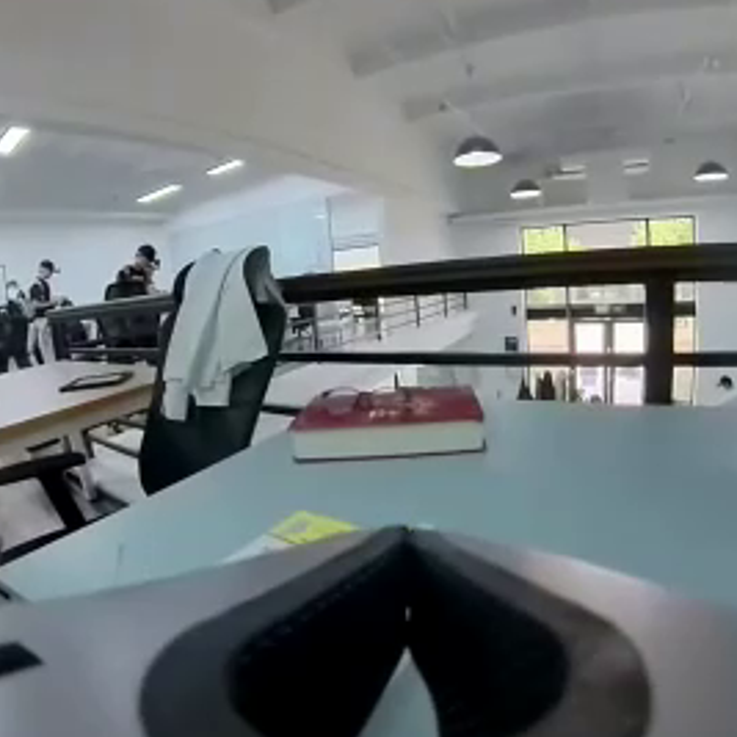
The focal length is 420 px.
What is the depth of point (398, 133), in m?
5.30
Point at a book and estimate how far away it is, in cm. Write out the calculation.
Pixel: (349, 423)
Edge pixels: (293, 427), (480, 419)
Apparent size = √((480 - 293)² + (427 - 419)²) = 187 px
Physical size ≈ 26.1 cm
Distance from the camera = focal length · physical size / apparent size = 420 · 26.1 / 187 = 58.6 cm
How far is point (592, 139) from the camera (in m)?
5.39
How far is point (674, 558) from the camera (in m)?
0.29
